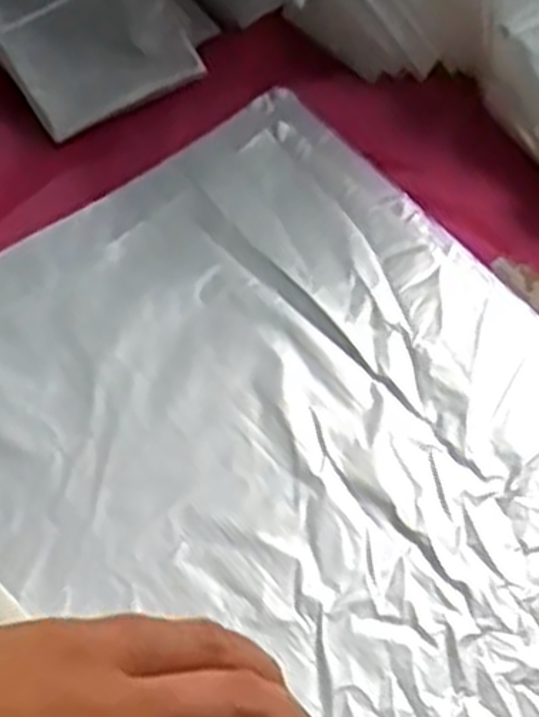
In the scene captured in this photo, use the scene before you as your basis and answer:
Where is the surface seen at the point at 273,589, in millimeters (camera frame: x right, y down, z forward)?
(1, 83, 361)

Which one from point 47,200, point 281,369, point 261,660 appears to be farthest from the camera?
point 47,200

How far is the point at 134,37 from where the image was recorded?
49.5 cm

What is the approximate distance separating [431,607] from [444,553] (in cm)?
2.2

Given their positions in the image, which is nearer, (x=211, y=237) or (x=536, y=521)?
(x=536, y=521)

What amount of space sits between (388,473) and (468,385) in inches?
2.03

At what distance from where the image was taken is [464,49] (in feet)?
1.646

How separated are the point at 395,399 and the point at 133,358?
0.352 feet

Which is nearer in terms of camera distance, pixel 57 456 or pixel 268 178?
pixel 57 456

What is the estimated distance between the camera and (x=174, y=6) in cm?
50.9

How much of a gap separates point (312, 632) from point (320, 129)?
24.2 cm

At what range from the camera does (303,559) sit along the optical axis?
1.211 ft

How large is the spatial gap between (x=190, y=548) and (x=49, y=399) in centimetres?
8.5

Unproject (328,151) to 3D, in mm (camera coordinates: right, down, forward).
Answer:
(26, -93, 479)

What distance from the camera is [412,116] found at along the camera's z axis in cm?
50.2

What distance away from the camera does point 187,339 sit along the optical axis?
1.382 ft

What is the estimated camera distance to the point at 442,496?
0.385 metres

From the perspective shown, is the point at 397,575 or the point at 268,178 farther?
the point at 268,178

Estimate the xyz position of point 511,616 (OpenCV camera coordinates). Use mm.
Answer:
(86, 92, 359)

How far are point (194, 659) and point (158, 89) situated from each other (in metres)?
0.312

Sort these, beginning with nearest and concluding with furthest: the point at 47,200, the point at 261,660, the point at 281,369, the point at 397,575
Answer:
the point at 261,660 → the point at 397,575 → the point at 281,369 → the point at 47,200

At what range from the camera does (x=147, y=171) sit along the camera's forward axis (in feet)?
1.535

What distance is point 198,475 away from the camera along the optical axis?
390 mm
